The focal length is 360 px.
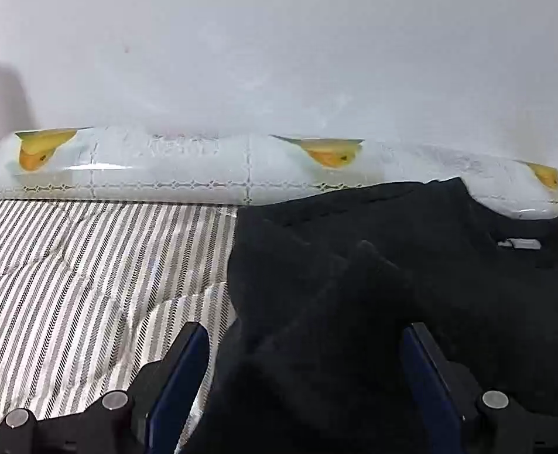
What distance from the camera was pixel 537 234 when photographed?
0.266 m

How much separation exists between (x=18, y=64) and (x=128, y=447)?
0.383 meters

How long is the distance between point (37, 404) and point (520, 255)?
35.5cm

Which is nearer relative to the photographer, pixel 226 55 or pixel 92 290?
pixel 92 290

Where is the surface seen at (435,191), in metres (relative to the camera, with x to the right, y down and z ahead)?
(0.115, -0.027, 0.250)

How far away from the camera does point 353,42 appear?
0.906 ft

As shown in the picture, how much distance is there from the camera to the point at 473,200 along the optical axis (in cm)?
25.7

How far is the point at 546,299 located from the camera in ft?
0.702

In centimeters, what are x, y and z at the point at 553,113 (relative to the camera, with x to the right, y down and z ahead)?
(29.8, -12.8, 29.9)

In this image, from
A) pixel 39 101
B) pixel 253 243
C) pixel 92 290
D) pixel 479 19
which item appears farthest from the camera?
pixel 39 101

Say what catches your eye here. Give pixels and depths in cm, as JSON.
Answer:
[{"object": "white wall", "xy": [310, 4], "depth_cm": 25.6}, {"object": "black sweatshirt", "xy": [503, 297], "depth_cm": 20.9}, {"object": "striped mattress", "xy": [64, 286], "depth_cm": 21.3}]

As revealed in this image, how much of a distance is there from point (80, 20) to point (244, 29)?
15.6cm

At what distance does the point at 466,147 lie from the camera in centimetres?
32.9

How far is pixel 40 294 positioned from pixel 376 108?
1.041ft

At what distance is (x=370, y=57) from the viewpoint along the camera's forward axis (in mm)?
284

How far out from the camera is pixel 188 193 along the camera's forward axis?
26.5 centimetres

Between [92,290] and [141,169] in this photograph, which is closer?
[92,290]

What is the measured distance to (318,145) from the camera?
0.289 meters
